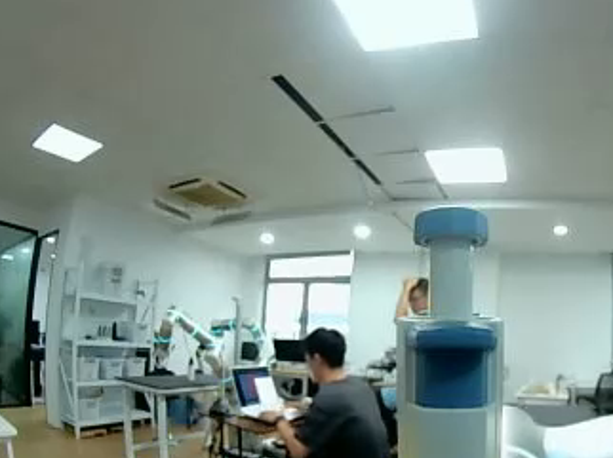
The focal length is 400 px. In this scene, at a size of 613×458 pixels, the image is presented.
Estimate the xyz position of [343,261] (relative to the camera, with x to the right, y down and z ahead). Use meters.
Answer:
(0.554, 0.483, 5.987)

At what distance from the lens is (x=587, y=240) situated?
4001 millimetres

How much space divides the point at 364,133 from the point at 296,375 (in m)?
3.583

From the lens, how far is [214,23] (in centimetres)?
192.2

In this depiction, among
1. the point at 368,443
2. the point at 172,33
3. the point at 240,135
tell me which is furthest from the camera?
the point at 240,135

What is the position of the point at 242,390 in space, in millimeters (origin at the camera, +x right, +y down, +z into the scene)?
(-382, 832, 2053)

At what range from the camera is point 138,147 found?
10.801ft

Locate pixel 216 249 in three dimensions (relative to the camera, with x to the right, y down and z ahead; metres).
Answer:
(-1.421, 0.266, 6.225)

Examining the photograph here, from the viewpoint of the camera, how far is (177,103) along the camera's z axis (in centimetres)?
266.3

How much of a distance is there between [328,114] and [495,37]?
1264mm

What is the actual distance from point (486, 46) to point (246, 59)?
4.273 ft

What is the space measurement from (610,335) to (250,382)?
4572 mm

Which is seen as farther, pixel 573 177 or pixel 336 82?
pixel 573 177

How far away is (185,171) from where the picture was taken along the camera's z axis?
3798 millimetres

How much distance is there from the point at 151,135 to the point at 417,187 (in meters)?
2.472

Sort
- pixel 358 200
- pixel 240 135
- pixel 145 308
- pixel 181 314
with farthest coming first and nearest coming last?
pixel 145 308, pixel 358 200, pixel 240 135, pixel 181 314

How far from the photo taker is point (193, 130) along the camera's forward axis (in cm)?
303.0

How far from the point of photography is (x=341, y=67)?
7.284ft

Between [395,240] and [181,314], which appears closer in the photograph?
[181,314]

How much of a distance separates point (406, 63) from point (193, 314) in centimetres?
456.3

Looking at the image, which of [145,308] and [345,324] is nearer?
[145,308]

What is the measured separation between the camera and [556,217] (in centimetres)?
357.9

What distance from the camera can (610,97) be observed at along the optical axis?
72.41 inches
